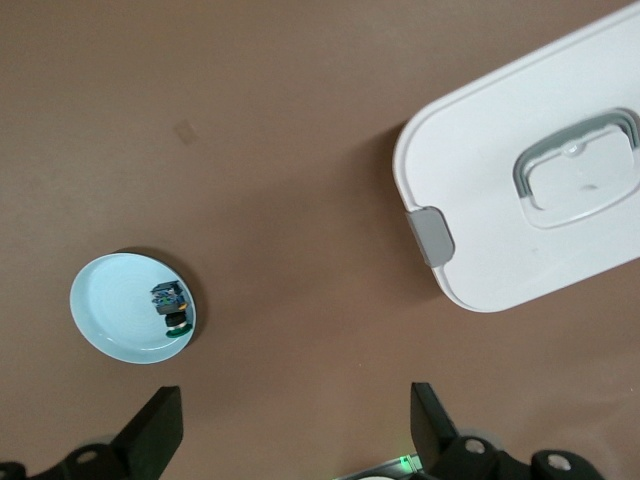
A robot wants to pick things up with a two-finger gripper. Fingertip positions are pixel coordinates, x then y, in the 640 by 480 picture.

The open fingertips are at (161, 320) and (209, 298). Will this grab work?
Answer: Yes

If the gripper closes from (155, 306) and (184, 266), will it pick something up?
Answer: Yes

